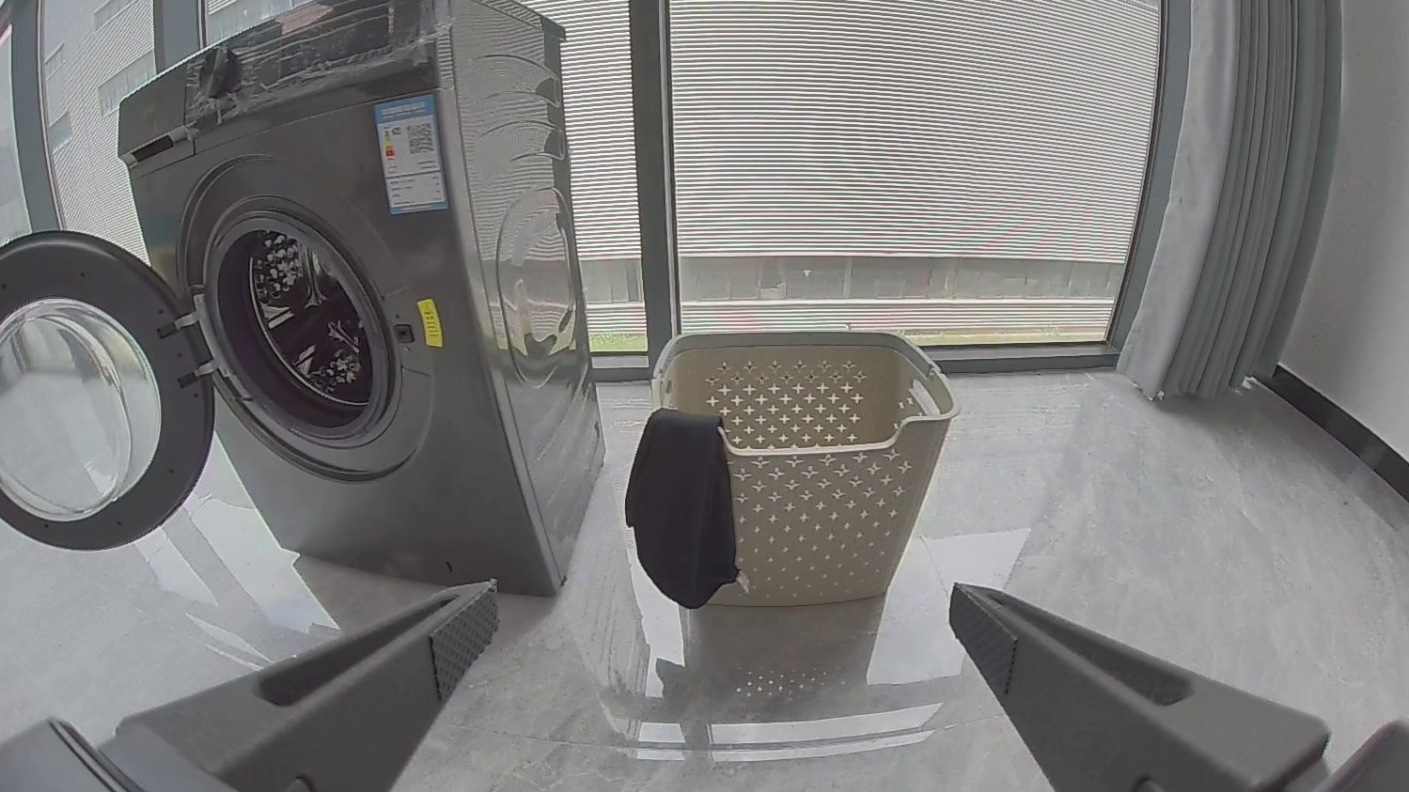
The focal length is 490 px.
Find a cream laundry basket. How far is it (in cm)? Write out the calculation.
Position in the image: (832, 417)
Edge pixels: (804, 331), (809, 603)
Span in the image = √((809 − 804)² + (603 − 331)²) = 272 px
True span ≈ 41.5 cm
Distance = focal length × true span ÷ span in the image = 490 × 41.5 ÷ 272 = 74.8 cm
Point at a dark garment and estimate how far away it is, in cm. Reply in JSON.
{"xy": [681, 507], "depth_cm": 52.5}
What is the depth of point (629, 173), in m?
1.135
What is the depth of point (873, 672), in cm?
57.7
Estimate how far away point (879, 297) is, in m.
1.337
